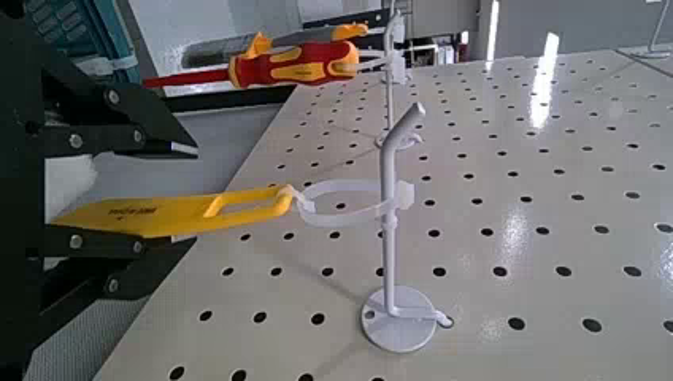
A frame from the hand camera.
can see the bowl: No.
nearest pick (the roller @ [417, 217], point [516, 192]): No roller visible.
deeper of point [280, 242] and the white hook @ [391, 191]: Point [280, 242].
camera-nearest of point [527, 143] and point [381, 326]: Point [381, 326].
